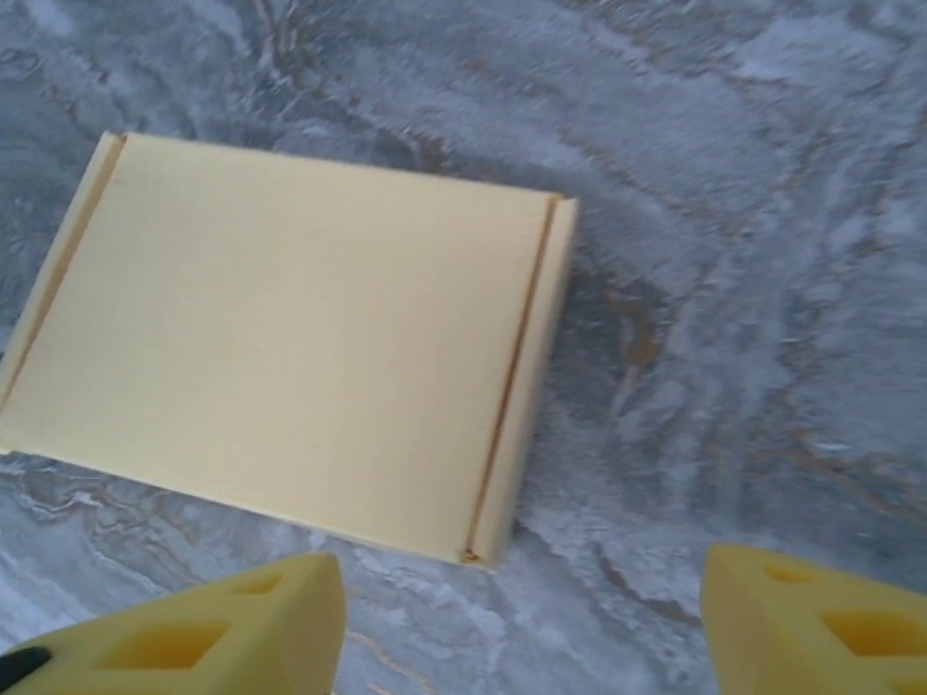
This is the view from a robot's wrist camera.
The forward distance from the fingertips along the gripper's pointing direction to the box near (x=308, y=341) is 3.4 inches.
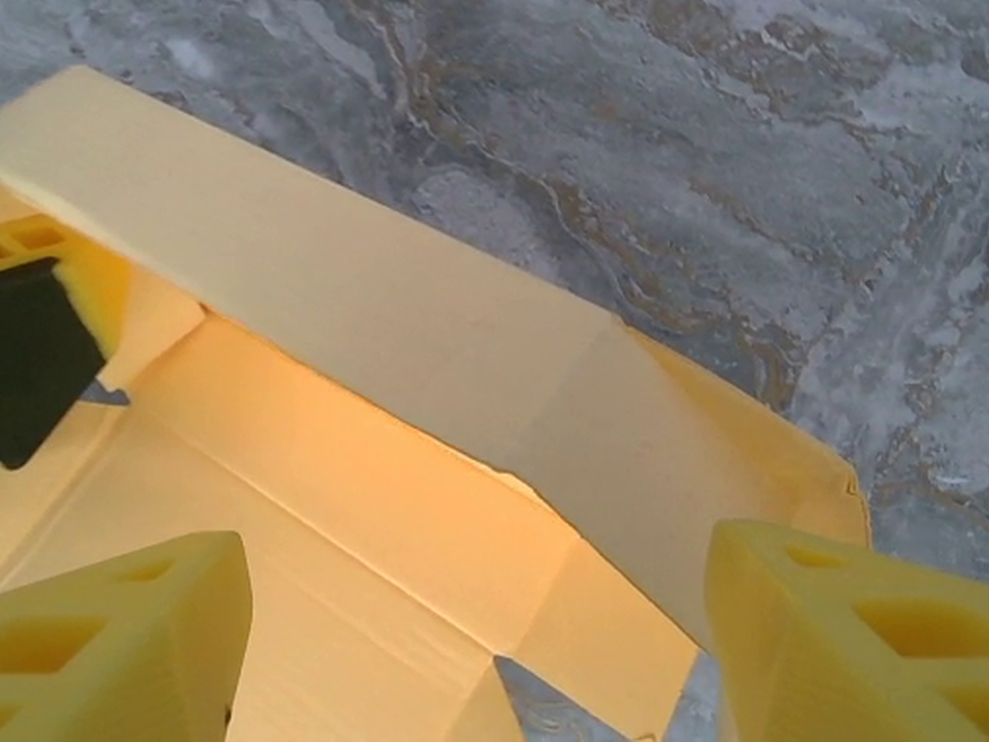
The forward distance from the fingertips along the gripper's pointing direction to the paper box near (x=529, y=417) is 1.4 inches.
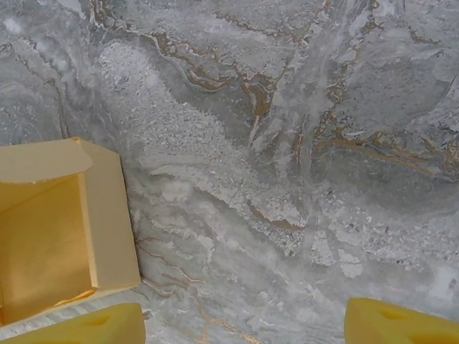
The forward distance from the fingertips along the gripper's pointing direction to the box near (x=48, y=241) is 6.5 inches.
